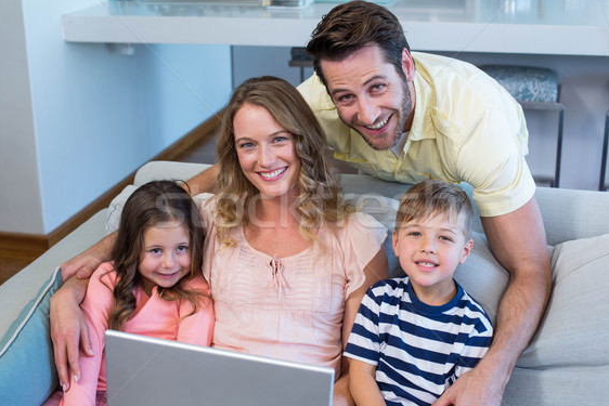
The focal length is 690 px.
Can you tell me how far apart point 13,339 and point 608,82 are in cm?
254

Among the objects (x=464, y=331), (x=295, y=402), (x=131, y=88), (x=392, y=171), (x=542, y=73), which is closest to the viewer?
(x=295, y=402)

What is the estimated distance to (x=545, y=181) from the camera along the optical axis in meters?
3.12

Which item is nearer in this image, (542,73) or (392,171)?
(392,171)

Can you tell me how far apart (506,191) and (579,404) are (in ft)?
1.48

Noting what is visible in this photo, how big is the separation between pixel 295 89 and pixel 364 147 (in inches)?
12.7

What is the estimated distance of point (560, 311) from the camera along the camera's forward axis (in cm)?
139

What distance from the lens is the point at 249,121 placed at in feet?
4.77

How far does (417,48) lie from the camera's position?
107 inches

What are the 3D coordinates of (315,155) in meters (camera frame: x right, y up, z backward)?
(0.02, 0.10, -1.51)

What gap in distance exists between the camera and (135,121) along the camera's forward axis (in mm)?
3560

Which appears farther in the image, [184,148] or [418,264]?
[184,148]

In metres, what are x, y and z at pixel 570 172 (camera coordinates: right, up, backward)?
(1.20, 0.14, -3.13)

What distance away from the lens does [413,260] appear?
1.38m

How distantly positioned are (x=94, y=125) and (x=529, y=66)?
6.29 feet

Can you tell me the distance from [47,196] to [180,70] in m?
1.33

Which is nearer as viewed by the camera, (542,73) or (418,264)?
(418,264)

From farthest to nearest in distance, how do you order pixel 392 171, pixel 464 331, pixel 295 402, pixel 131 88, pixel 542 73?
pixel 131 88 > pixel 542 73 > pixel 392 171 > pixel 464 331 > pixel 295 402

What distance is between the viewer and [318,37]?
1.52 m

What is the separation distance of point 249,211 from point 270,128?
0.22 metres

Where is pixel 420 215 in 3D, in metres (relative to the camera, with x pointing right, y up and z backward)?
(0.23, -0.03, -1.38)

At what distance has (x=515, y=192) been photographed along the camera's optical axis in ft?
4.89

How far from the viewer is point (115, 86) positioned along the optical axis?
10.8 ft
